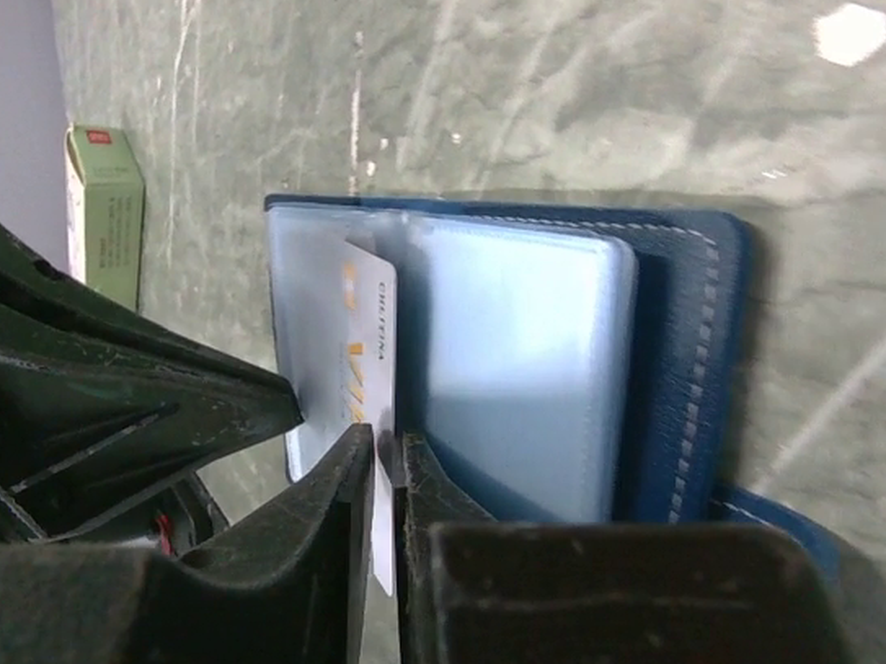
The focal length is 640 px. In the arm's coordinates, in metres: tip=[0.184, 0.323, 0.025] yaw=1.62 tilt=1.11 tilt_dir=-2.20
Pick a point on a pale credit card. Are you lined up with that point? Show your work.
Pale credit card: pixel (369, 276)
Going straight down, the gripper lands at: (448, 420)
Gap right in the image ≈ -0.013 m
Gap up in the image ≈ 0.034 m
Image right, in the arm's axes = (cos(yaw), sin(yaw)) = (cos(1.62), sin(1.62)) = (-0.049, 0.999)
Image up, in the arm's axes = (-sin(yaw), cos(yaw)) = (-0.999, -0.049)
Move = gap right * image right + gap up * image up = -0.013 * (-0.049, 0.999) + 0.034 * (-0.999, -0.049) = (-0.033, -0.015) m
New position = tip + move = (0.184, 0.323) + (-0.033, -0.015) = (0.151, 0.308) m
Distance to move = sqrt((-0.033)^2 + (-0.015)^2) = 0.036 m
Lined up (within 0.02 m)? 0.036 >= 0.02, so no
